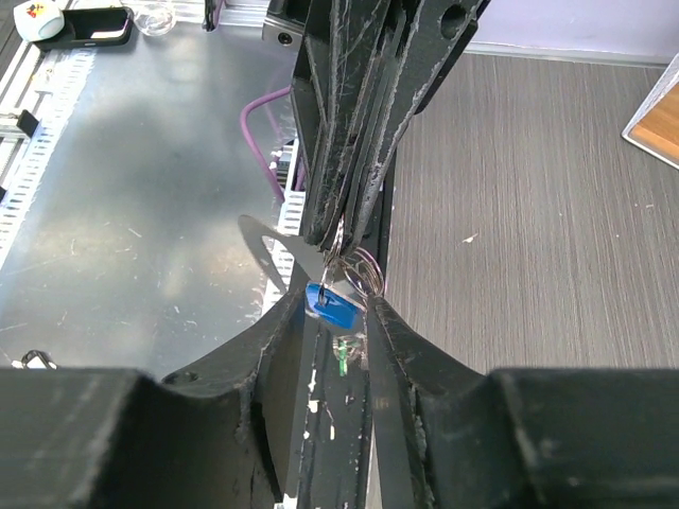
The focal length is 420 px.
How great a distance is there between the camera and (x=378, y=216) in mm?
530

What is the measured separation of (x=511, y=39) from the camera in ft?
2.12

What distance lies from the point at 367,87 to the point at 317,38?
43 millimetres

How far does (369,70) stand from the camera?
0.12 m

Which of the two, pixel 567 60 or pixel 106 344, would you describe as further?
pixel 567 60

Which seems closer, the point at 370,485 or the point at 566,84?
the point at 370,485

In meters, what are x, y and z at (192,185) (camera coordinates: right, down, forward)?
(-0.196, -0.091, 0.548)

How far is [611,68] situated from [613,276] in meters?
0.34

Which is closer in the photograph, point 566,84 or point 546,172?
point 546,172

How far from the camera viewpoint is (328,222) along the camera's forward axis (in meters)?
0.14

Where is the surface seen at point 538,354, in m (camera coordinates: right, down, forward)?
(0.220, 0.113, 0.461)

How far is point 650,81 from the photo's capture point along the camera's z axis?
2.000 feet

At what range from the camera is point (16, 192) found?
0.55 metres

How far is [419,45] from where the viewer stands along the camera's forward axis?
12.4cm

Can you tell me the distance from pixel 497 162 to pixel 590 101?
7.26 inches

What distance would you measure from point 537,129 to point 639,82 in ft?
0.61

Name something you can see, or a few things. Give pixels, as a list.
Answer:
- keyring (360, 274)

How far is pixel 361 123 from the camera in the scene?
130 millimetres
